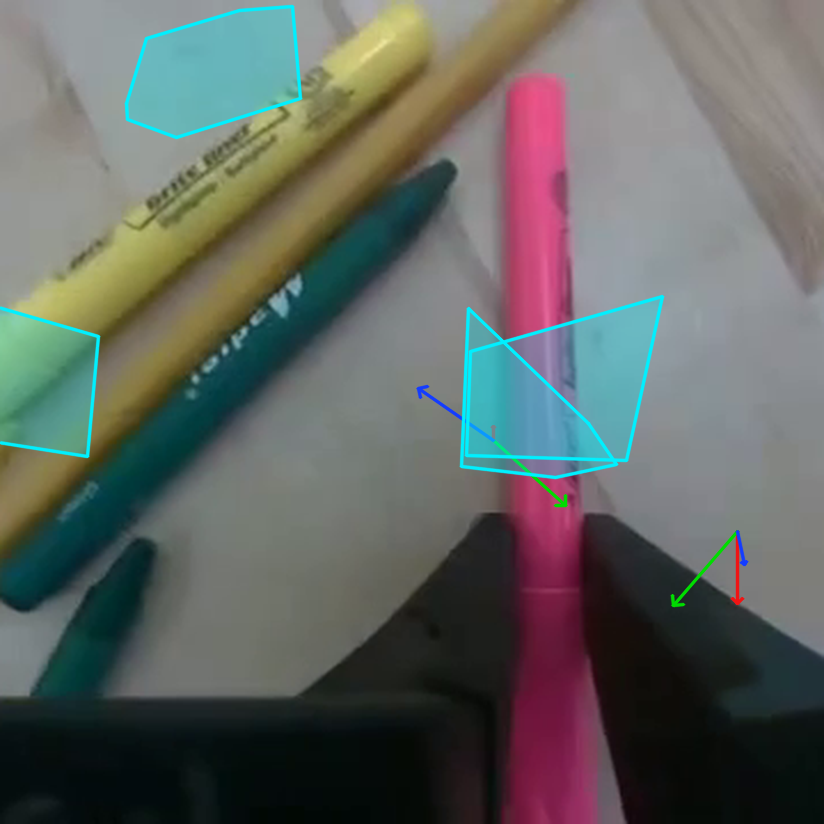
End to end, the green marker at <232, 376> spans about 8 centimeters.
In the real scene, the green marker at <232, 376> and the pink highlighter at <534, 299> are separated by 4 centimeters, point to point.
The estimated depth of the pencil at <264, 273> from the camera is 10 centimeters.
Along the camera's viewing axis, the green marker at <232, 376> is 10 centimeters out.
